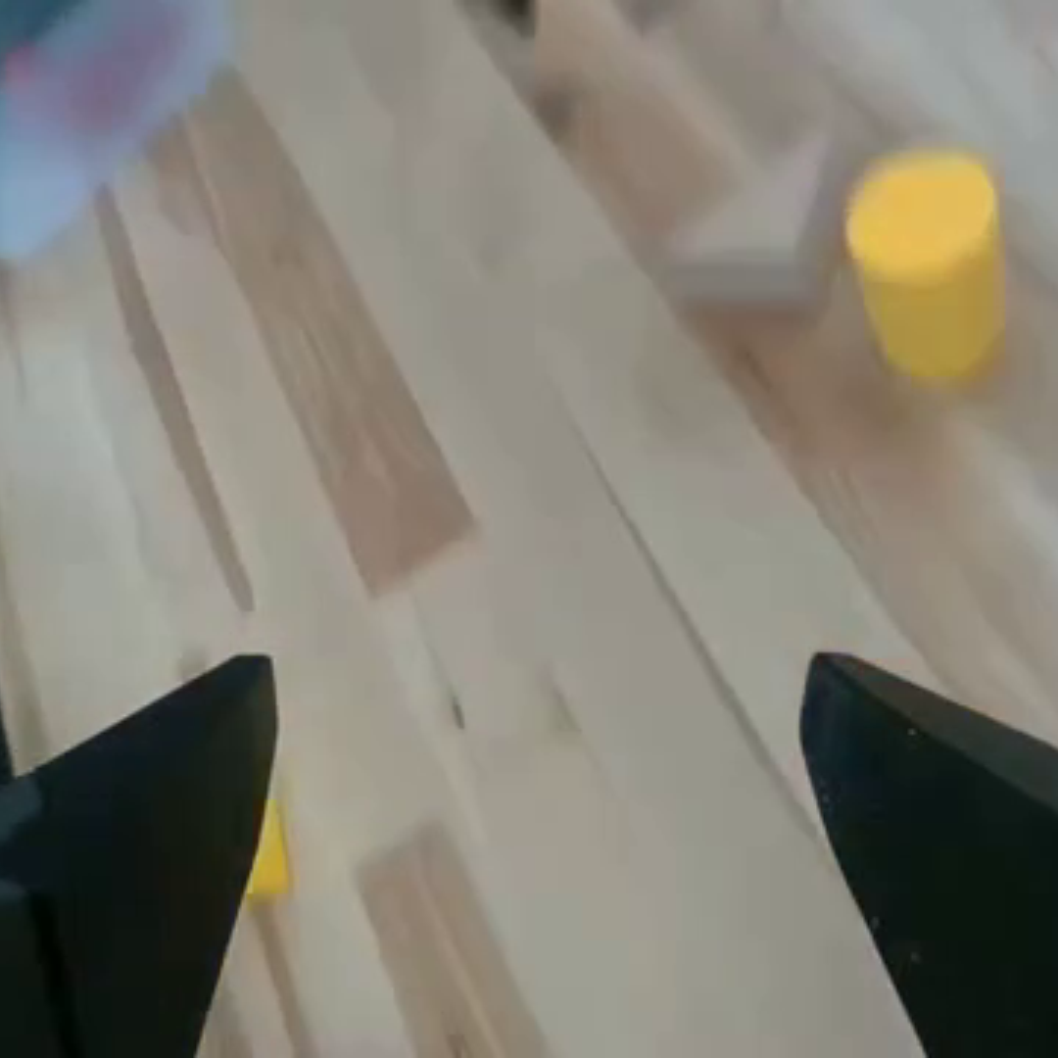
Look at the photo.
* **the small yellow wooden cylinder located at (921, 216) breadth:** 3 cm
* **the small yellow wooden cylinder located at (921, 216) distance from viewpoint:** 20 cm
